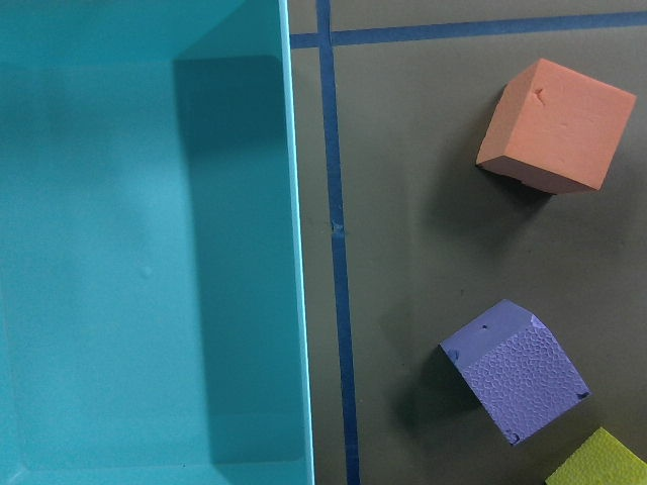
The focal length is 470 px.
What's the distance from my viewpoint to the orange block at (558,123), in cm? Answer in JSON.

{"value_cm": 28.0}

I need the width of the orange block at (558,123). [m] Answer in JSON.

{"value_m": 0.078}

